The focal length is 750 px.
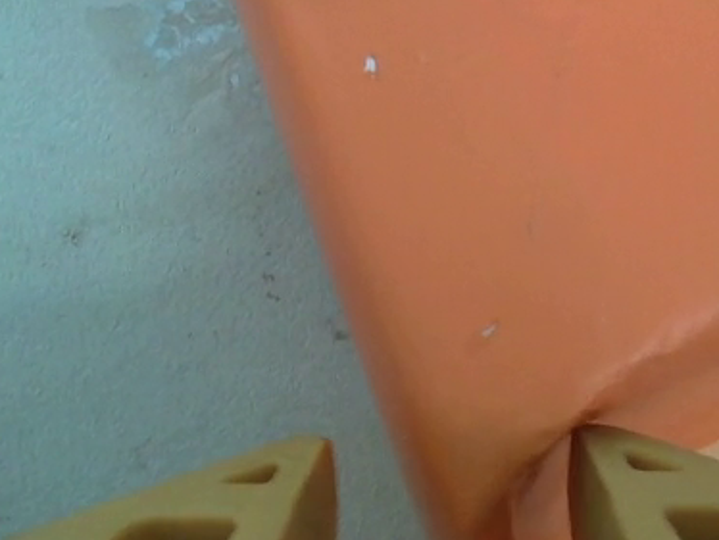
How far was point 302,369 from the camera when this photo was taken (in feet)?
0.50

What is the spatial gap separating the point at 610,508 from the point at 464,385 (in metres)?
0.02

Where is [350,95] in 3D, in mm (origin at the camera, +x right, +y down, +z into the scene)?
(-1, -21, 90)

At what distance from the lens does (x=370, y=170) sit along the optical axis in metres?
0.09

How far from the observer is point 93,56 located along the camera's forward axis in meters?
0.17

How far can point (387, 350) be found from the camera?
86 millimetres

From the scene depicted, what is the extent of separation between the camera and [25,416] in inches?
6.07

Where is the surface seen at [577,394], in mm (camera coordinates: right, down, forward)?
(24, 14, 82)

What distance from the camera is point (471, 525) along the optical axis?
0.275 feet

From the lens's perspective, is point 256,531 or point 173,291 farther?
point 173,291

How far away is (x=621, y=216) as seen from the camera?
0.277 ft

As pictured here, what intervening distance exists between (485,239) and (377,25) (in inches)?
1.19

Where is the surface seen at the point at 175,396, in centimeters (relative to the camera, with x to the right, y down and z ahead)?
(-3.5, 2.4, 15.4)

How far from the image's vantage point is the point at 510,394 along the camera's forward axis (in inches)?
3.24

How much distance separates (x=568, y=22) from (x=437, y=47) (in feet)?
0.06

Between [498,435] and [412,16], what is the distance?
5.1 cm

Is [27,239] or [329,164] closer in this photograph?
[329,164]

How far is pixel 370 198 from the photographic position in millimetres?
87

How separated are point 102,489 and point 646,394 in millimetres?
107

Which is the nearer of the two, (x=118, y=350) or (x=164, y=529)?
(x=164, y=529)
